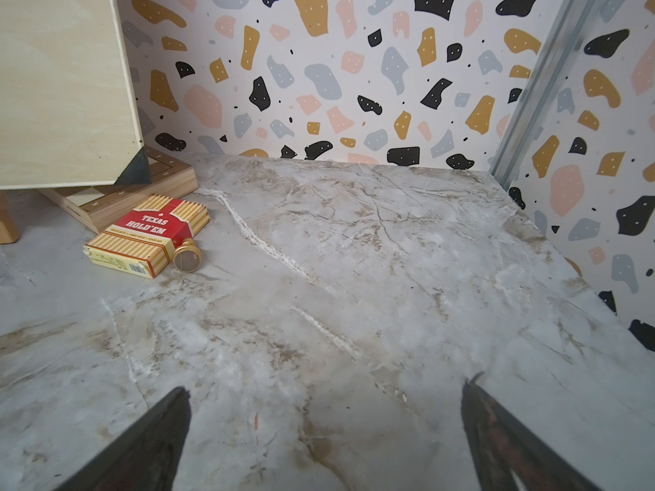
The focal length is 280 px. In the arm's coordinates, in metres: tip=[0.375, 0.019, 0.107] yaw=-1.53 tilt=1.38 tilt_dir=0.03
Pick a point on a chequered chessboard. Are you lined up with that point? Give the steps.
Chequered chessboard: pixel (126, 191)
Where the gripper would land if lowered vertically: (315, 484)
Gap right in the image ≈ -0.213 m
Gap up in the image ≈ 0.219 m
Image right, in the arm's axes = (cos(yaw), sin(yaw)) = (cos(-1.53), sin(-1.53)) = (0.041, -0.999)
Image up, in the arm's axes = (-sin(yaw), cos(yaw)) = (0.999, 0.041)
Move = gap right × image right + gap up × image up = -0.213 × (0.041, -0.999) + 0.219 × (0.999, 0.041) = (0.210, 0.222) m
New position = tip + move = (0.375, 0.019) + (0.210, 0.222) = (0.585, 0.241) m
Distance to move = √(0.210² + 0.222²) = 0.306 m
Lined up (within 0.02 m)? 0.306 ≥ 0.02, so no
